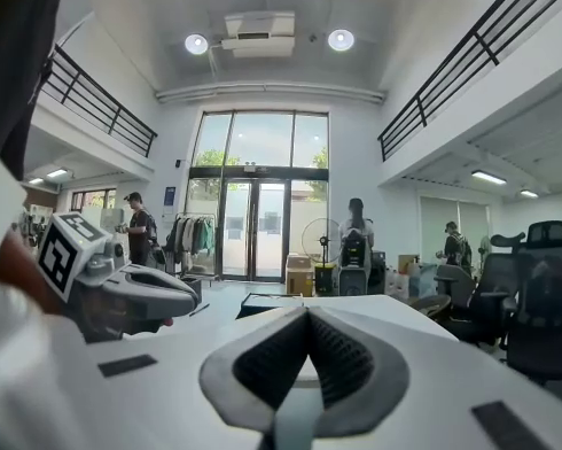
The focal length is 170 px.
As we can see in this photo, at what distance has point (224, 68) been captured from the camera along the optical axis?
391.9cm

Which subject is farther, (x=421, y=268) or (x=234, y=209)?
(x=234, y=209)

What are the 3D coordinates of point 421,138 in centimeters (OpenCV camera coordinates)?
(234.3, -149.4, 216.1)

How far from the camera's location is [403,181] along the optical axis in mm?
3813

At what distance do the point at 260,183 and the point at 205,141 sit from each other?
2144mm

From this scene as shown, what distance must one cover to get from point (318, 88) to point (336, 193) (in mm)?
2950

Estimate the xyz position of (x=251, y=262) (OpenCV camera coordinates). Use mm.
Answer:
(-731, 919, 4263)

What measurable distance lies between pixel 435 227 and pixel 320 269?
3546 millimetres

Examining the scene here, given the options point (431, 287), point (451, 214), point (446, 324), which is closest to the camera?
point (446, 324)

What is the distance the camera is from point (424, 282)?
3.002 m

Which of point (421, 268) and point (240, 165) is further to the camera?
point (240, 165)

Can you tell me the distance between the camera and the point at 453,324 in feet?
2.753

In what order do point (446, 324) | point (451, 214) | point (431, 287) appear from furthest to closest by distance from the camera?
point (451, 214) > point (431, 287) > point (446, 324)

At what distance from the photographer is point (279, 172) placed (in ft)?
14.134

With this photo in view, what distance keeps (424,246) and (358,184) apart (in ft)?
8.241

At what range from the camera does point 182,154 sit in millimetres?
4294

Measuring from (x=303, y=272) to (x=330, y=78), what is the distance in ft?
16.832

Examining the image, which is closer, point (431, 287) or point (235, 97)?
point (431, 287)

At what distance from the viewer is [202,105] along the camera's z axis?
4.391 meters

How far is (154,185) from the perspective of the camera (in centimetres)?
426.6

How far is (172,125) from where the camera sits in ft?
14.347

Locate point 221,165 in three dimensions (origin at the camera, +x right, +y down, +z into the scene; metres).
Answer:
(-1.605, -1.562, 4.461)

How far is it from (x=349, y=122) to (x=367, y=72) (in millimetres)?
1875
